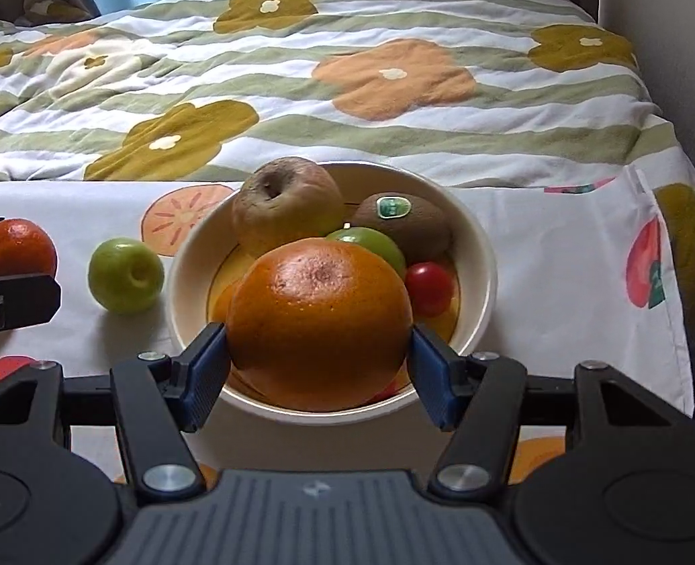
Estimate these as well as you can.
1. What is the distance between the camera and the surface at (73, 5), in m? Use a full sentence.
Relative to the camera, the surface at (73, 5) sits at a depth of 1.394m.
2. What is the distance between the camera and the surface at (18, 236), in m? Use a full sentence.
Relative to the camera, the surface at (18, 236) sits at a depth of 0.155m.
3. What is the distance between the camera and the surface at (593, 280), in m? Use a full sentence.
Relative to the camera, the surface at (593, 280) sits at a depth of 0.313m.
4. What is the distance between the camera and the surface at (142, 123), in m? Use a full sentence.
Relative to the camera, the surface at (142, 123) sits at a depth of 0.846m.
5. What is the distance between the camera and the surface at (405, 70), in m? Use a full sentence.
Relative to the camera, the surface at (405, 70) sits at a depth of 0.839m.
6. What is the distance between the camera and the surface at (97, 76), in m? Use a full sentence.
Relative to the camera, the surface at (97, 76) sits at a depth of 0.963m.
